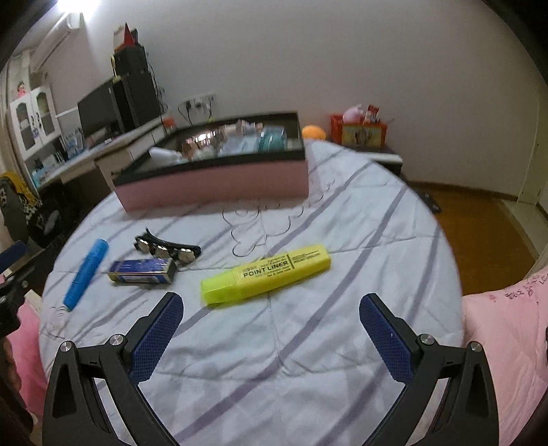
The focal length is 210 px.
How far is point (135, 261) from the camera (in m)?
0.175
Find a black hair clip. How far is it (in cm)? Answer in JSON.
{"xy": [185, 254], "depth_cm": 18.1}
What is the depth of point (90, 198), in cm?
180.2
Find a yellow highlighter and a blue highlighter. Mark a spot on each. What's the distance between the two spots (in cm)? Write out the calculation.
Yellow highlighter: at (246, 281), depth ~ 14.9 cm
Blue highlighter: at (99, 248), depth ~ 20.1 cm
Gap in the image plane ~ 19.7 cm
Depth gap = 20.1 - 14.9 = 5.2 cm
Total distance = sqrt(gap in the image plane**2 + depth gap**2) = sqrt(19.7**2 + 5.2**2) = 20.4 cm
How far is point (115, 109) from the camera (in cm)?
84.6
